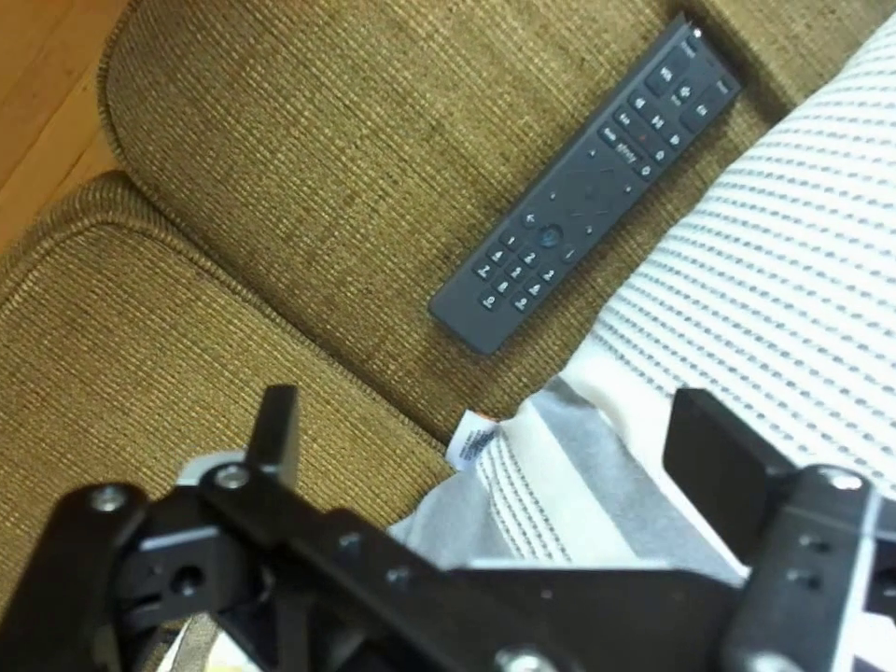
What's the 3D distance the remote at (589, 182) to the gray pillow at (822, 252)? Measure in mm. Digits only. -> 104
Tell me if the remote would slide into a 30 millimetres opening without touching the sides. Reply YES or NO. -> NO
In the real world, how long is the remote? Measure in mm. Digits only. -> 176
